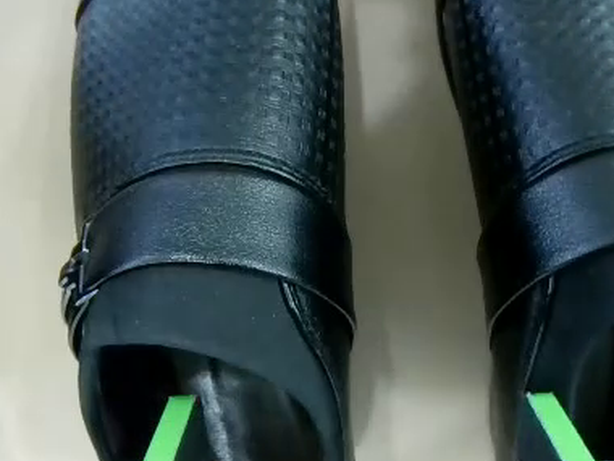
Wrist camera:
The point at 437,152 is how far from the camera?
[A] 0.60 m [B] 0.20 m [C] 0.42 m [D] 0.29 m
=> B
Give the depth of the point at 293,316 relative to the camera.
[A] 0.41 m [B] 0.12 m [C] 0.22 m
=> B
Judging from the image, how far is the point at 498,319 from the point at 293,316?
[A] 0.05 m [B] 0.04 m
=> A
